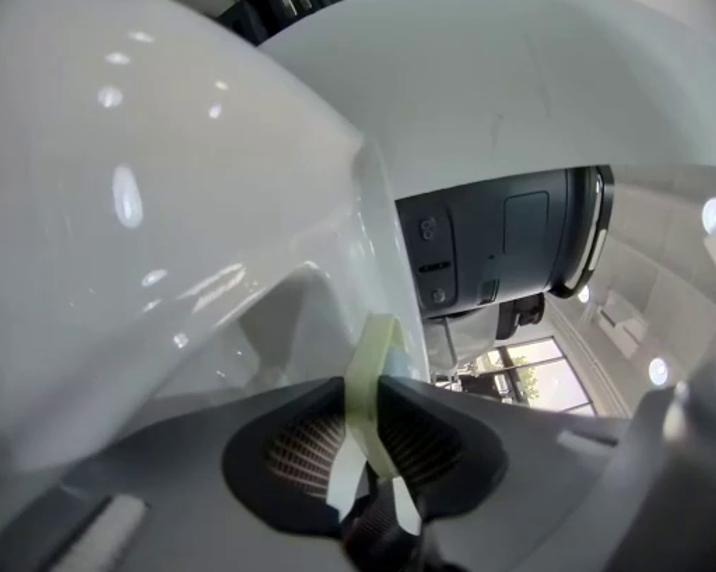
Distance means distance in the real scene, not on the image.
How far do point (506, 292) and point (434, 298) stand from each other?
0.774 feet

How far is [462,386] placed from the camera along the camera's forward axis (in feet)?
7.913

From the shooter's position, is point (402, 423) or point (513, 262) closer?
point (402, 423)

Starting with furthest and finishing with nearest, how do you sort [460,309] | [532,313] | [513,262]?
[532,313] → [460,309] → [513,262]

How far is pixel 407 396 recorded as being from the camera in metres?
0.081

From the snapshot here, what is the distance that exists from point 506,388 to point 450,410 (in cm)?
546.2

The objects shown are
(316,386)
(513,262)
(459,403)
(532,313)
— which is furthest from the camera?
(532,313)

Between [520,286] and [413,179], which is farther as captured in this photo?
[520,286]

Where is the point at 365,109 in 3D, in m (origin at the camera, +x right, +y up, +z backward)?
(0.007, 0.152, -0.148)

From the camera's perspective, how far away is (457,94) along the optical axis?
12.7 cm

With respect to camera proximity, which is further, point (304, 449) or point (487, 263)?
point (487, 263)

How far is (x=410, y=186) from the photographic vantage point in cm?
17.8

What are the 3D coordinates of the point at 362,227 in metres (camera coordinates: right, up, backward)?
(0.004, 0.047, -0.162)

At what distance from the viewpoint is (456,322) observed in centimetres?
94.9

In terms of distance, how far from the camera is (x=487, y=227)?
0.446 meters

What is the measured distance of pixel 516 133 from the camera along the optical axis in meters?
0.132

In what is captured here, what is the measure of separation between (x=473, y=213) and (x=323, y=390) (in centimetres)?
49.0

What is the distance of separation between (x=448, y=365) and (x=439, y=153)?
29.79 inches

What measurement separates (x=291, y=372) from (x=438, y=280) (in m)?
0.522

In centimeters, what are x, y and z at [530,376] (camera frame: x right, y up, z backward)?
(395.0, -211.3, -386.8)

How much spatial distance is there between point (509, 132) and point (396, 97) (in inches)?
4.03

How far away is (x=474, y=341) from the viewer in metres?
1.084

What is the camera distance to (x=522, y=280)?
0.535 metres
